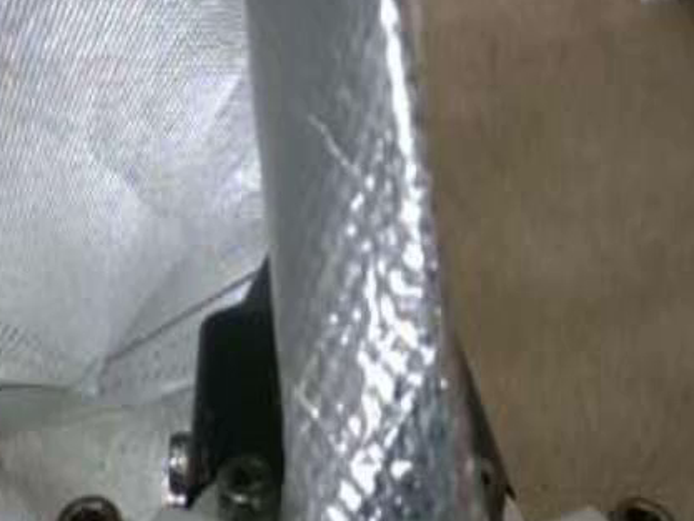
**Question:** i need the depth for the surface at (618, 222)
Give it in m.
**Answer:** 0.954 m

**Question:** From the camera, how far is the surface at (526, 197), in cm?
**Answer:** 97.4 cm

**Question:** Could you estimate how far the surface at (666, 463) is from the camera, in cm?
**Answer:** 78.9 cm

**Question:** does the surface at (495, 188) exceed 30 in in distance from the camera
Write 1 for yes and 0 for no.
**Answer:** 1

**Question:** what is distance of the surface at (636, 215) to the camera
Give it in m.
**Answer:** 0.961 m

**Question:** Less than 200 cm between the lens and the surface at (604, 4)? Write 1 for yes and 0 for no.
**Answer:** 1

